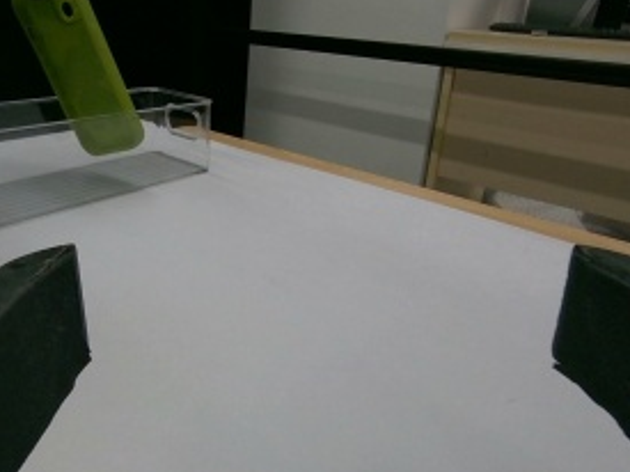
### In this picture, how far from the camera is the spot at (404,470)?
Maybe 20 centimetres.

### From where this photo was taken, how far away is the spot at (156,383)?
Approximately 23 centimetres.

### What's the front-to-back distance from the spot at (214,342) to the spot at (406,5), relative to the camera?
It's 119 centimetres deeper.

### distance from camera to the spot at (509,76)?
Approximately 138 centimetres.

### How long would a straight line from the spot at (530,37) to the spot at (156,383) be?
It comes to 141 centimetres.

